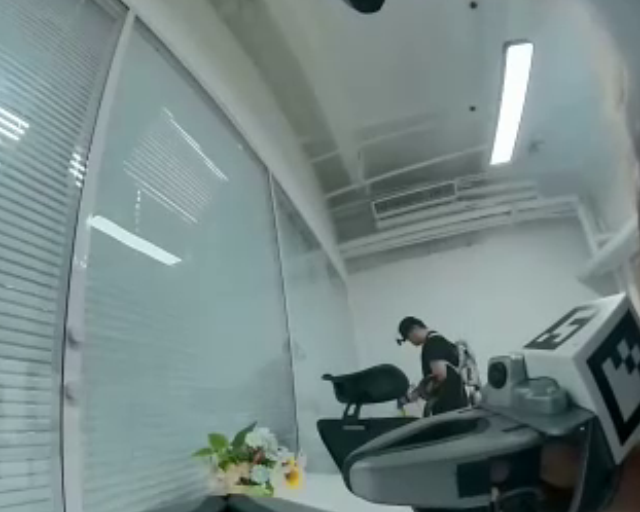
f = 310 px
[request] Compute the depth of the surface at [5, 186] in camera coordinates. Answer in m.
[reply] 0.356 m
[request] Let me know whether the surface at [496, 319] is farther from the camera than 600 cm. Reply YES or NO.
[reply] NO
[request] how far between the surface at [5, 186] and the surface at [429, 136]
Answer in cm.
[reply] 349.1 cm
